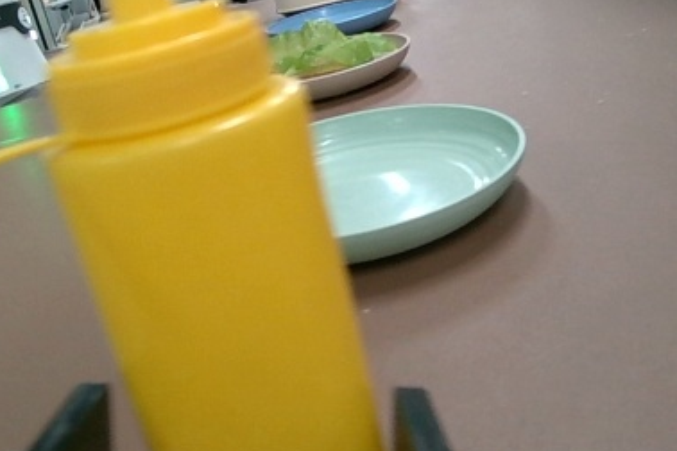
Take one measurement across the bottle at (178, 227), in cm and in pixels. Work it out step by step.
Physical size ≈ 4.1 cm
Edge pixels: (79, 251), (319, 193)
Size in pixels = √((319 − 79)² + (251 − 193)²) = 247 px
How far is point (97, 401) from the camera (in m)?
0.149
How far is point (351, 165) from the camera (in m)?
0.453
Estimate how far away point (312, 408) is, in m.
0.117
